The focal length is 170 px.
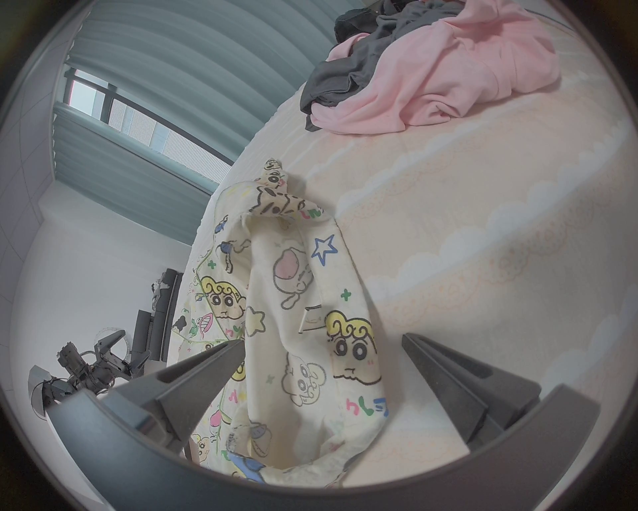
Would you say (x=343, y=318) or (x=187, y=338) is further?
(x=187, y=338)

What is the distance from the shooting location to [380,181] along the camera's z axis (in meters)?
0.120

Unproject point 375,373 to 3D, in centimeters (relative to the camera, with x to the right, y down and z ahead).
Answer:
(2.9, 5.9, 7.4)

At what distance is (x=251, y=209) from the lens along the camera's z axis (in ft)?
0.379

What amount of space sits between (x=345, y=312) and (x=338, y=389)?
4.5 cm

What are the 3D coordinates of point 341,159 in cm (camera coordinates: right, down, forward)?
(2.5, -10.2, 16.7)

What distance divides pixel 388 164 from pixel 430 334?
12.3cm

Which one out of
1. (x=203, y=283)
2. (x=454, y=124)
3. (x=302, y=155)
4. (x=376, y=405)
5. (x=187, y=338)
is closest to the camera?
(x=376, y=405)

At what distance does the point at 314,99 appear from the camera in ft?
0.696

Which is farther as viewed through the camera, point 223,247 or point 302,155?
point 302,155

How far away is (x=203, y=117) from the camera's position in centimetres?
98.5

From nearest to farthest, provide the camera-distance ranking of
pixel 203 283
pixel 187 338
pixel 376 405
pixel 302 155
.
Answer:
pixel 376 405, pixel 203 283, pixel 302 155, pixel 187 338

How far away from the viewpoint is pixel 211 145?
125.0 cm

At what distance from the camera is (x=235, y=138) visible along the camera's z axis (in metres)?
1.201

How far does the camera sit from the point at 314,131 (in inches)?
9.72

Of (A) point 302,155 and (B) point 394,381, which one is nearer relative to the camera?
(B) point 394,381

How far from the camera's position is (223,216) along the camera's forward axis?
12.9cm

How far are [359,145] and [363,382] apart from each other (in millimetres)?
200

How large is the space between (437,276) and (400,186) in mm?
66

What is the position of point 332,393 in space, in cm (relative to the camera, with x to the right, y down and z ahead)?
(0.8, 7.9, 8.3)

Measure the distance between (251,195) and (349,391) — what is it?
0.142m

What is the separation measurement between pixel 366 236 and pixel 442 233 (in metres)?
0.047

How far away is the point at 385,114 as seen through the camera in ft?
0.414
